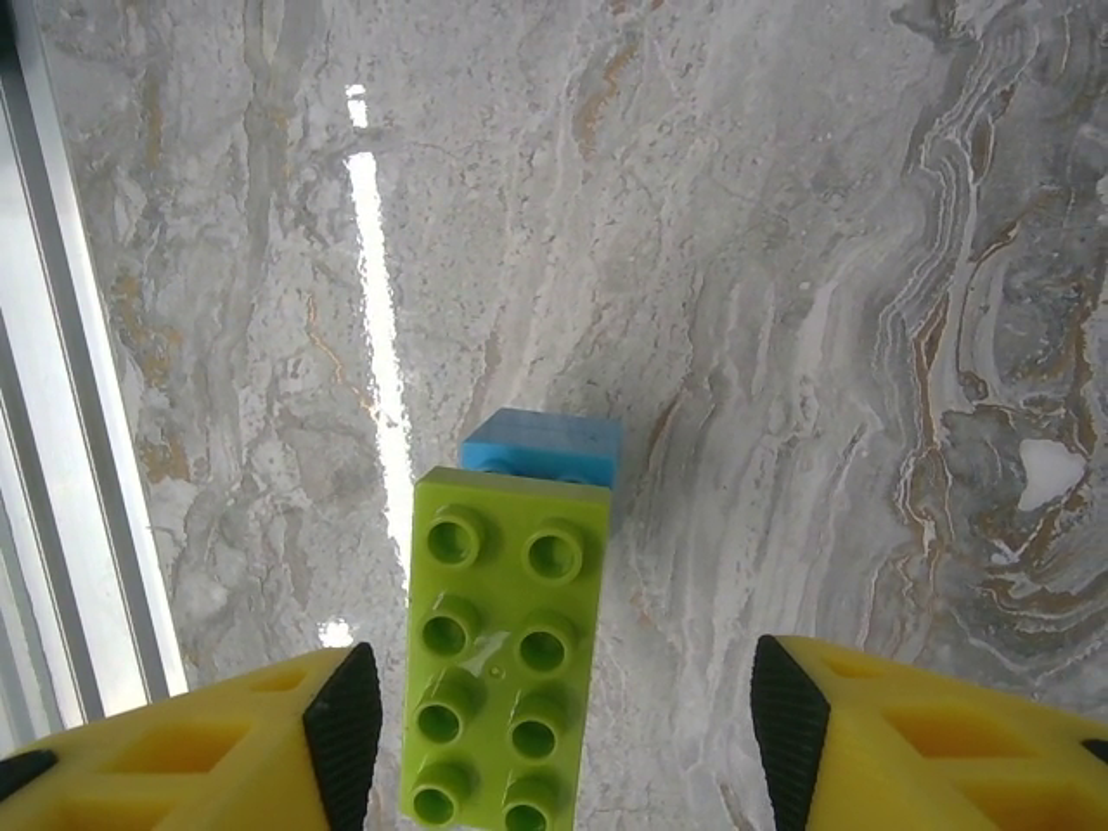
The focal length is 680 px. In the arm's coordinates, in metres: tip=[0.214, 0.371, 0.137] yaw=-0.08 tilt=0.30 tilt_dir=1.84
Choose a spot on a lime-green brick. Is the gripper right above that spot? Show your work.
Lime-green brick: pixel (509, 650)
Spot straight below the gripper: (572, 625)
Error right in the picture ≈ -0.011 m
Error up in the picture ≈ -0.006 m
Picture right, in the arm's axes = (cos(yaw), sin(yaw)) = (cos(-0.08), sin(-0.08)) = (0.997, -0.080)
Picture up, in the arm's axes = (-sin(yaw), cos(yaw)) = (0.080, 0.997)
Move = error right · picture right + error up · picture up = -0.011 · (0.997, -0.080) + (-0.006) · (0.080, 0.997) = (-0.011, -0.005) m
New position = tip + move = (0.214, 0.371) + (-0.011, -0.005) = (0.203, 0.366) m
Length of the move = √((-0.011)² + (-0.005)²) = 0.012 m
Lined up (within 0.02 m)? 0.012 < 0.02, so yes
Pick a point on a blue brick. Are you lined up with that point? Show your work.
Blue brick: pixel (544, 445)
Spot straight below the gripper: (572, 625)
Error right in the picture ≈ -0.010 m
Error up in the picture ≈ 0.019 m
Picture right, in the arm's axes = (cos(yaw), sin(yaw)) = (cos(-0.08), sin(-0.08)) = (0.997, -0.080)
Picture up, in the arm's axes = (-sin(yaw), cos(yaw)) = (0.080, 0.997)
Move = error right · picture right + error up · picture up = -0.010 · (0.997, -0.080) + 0.019 · (0.080, 0.997) = (-0.008, 0.020) m
New position = tip + move = (0.214, 0.371) + (-0.008, 0.020) = (0.206, 0.391) m
Length of the move = √((-0.008)² + 0.020²) = 0.022 m
Lined up (within 0.02 m)? 0.022 ≥ 0.02, so no
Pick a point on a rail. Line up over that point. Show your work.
Rail: pixel (70, 449)
Spot straight below the gripper: (572, 625)
Error right in the picture ≈ -0.189 m
Error up in the picture ≈ 0.005 m
Picture right, in the arm's axes = (cos(yaw), sin(yaw)) = (cos(-0.08), sin(-0.08)) = (0.997, -0.080)
Picture up, in the arm's axes = (-sin(yaw), cos(yaw)) = (0.080, 0.997)
Move = error right · picture right + error up · picture up = -0.189 · (0.997, -0.080) + 0.005 · (0.080, 0.997) = (-0.188, 0.020) m
New position = tip + move = (0.214, 0.371) + (-0.188, 0.020) = (0.026, 0.391) m
Length of the move = √((-0.188)² + 0.020²) = 0.189 m
Already lined up (within 0.02 m)? 0.189 ≥ 0.02, so no
